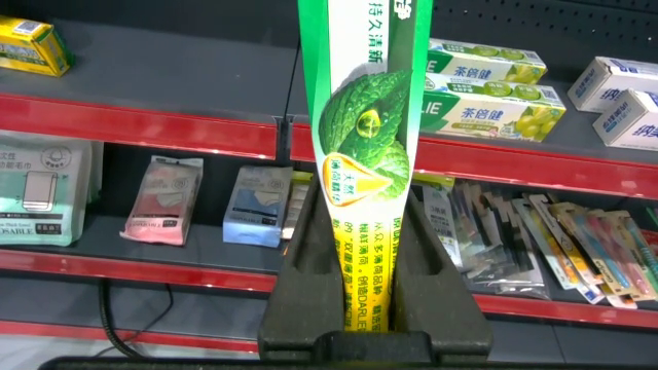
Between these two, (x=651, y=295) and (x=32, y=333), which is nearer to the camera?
(x=651, y=295)

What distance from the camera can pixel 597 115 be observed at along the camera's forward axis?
0.421m

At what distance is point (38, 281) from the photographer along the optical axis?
1.002 metres

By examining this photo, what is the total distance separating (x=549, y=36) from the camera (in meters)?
0.551

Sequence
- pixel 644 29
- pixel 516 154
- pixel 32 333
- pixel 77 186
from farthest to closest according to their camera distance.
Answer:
1. pixel 32 333
2. pixel 77 186
3. pixel 644 29
4. pixel 516 154

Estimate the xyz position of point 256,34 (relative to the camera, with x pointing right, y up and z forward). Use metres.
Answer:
(-0.088, 0.212, 0.462)

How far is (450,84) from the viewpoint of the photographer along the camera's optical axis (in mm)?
334

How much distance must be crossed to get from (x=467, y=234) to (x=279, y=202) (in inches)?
16.01

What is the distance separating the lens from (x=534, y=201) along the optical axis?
82.3cm

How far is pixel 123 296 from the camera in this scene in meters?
1.008

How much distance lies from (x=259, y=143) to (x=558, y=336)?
1141mm

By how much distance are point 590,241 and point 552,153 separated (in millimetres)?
571

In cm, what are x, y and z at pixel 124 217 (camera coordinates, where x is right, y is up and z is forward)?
(-42.0, -6.0, 73.0)

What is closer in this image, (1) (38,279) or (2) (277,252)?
(2) (277,252)

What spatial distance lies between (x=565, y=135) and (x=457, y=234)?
35.5 cm

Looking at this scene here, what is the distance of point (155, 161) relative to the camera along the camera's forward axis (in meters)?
0.777

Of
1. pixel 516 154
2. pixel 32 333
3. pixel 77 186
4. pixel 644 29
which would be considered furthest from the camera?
pixel 32 333

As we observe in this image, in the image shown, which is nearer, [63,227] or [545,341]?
[63,227]

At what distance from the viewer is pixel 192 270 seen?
0.680m

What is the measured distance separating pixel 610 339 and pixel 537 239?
0.577 m

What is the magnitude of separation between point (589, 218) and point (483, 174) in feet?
2.138

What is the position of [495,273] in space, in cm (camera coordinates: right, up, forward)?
(36.4, -17.7, 70.5)

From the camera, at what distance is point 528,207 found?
0.820 m
